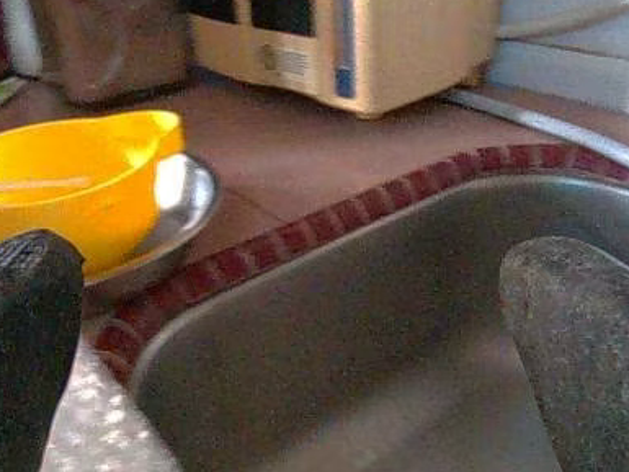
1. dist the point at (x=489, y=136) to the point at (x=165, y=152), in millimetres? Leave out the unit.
229
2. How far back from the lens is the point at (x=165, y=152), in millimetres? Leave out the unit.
314
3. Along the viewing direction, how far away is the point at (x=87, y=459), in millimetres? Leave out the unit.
190
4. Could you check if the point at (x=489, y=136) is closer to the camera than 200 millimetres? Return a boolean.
false
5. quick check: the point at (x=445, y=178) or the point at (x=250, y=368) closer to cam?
point at (x=250, y=368)
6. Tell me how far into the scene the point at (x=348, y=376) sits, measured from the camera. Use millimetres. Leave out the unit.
401
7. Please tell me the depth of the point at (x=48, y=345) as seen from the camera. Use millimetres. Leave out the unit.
81
